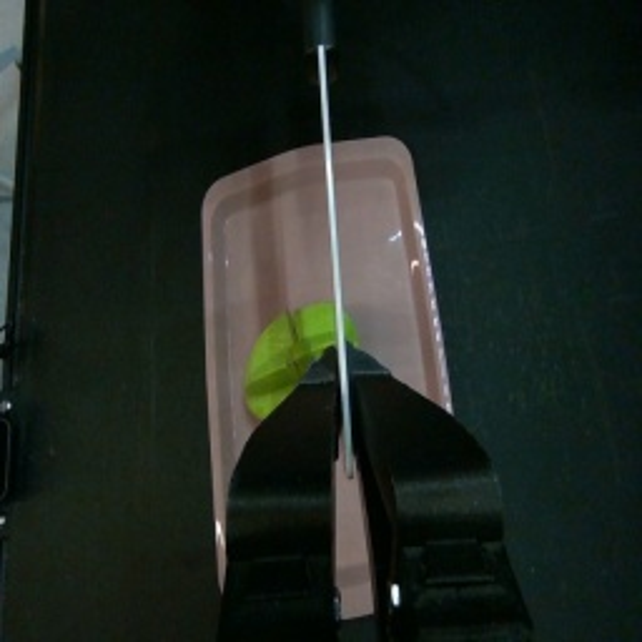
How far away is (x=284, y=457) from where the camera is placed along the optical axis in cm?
8.0

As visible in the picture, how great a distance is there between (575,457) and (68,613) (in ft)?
1.029

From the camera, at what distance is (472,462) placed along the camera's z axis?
0.243ft

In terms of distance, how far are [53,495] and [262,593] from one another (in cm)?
26.4

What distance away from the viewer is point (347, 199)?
0.280m

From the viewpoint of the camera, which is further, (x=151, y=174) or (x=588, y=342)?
(x=151, y=174)

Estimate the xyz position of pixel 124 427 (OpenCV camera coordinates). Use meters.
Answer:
(-0.134, 0.054, 0.266)

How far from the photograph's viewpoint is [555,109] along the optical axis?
274 millimetres

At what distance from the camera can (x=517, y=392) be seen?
23.6 cm

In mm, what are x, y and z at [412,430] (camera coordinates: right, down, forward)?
(20, 18, 86)

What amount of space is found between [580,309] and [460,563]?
8.77 inches

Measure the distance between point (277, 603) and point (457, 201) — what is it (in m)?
0.247

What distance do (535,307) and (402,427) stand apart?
0.649ft

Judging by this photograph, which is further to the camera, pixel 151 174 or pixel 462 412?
pixel 151 174

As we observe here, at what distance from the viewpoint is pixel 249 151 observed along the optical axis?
30.3cm

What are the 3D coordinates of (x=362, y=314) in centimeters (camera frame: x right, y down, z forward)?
(2.7, -0.4, 25.9)

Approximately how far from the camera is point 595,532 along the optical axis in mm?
214

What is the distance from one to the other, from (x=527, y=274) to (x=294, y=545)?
233mm

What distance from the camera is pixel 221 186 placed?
293 millimetres

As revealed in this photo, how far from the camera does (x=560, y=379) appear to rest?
0.767 feet
